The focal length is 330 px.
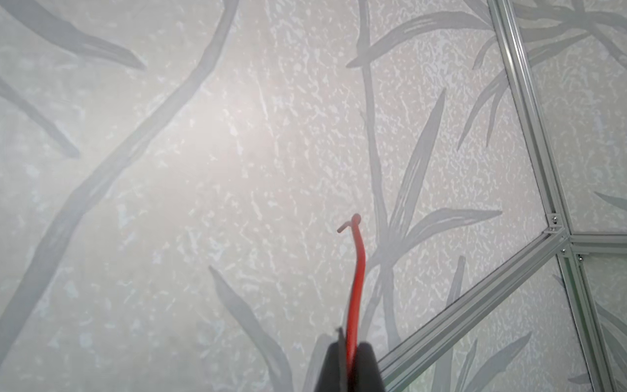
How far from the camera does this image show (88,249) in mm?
341

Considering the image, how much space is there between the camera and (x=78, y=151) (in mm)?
340

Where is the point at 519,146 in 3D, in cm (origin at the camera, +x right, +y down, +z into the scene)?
(42.4, -9.5, 63.1)

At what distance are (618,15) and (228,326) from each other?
72.3 centimetres

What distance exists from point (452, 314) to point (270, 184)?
1.078 ft

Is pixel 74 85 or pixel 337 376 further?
pixel 74 85

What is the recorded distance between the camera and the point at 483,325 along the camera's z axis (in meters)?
0.558

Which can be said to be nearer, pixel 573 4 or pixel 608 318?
pixel 573 4

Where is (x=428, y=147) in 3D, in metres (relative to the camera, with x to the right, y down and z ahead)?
(0.194, -0.075, 0.530)

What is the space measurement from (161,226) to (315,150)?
0.196m

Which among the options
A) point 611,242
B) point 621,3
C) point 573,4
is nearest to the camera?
point 621,3

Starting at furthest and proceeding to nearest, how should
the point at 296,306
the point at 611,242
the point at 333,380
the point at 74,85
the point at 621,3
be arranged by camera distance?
the point at 611,242 → the point at 621,3 → the point at 296,306 → the point at 74,85 → the point at 333,380

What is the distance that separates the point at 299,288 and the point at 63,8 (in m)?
0.363

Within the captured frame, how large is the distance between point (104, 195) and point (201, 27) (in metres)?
0.198

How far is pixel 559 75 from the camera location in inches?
22.51

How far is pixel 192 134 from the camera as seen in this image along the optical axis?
382 mm

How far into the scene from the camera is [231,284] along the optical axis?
0.393m

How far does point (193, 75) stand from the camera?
0.384 metres

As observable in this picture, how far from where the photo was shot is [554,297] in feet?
2.124

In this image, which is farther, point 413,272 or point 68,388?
point 413,272

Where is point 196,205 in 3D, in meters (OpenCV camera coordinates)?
(-0.124, 0.008, 0.381)

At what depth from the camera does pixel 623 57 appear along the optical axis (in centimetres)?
48.2

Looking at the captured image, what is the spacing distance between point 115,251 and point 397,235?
13.65 inches
